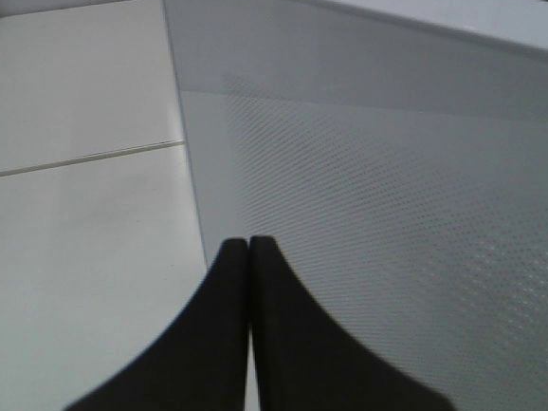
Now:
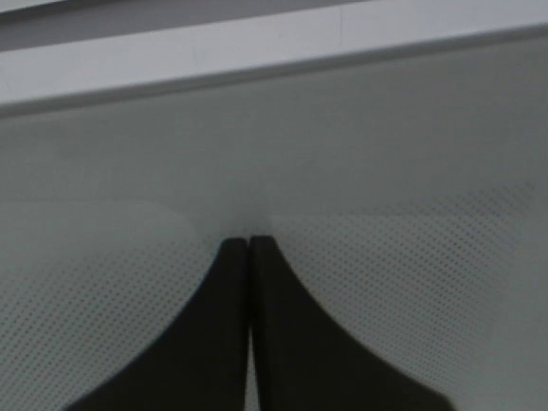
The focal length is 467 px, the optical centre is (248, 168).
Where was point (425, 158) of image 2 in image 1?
out of view
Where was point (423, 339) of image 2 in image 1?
out of view
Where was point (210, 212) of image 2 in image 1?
out of view
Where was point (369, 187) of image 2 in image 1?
out of view
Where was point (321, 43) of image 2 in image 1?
out of view
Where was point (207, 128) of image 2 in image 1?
out of view
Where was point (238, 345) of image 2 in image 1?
on the gripper
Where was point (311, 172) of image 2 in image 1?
out of view
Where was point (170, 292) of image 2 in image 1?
out of view
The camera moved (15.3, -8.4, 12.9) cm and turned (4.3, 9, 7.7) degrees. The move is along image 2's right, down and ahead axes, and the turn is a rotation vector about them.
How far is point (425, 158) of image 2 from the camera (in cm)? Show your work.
Same point in image 1: out of view, so can't triangulate
Depth ≈ 11.7 cm
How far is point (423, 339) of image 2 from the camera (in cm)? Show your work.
Same point in image 1: out of view, so can't triangulate
Depth ≈ 14.7 cm
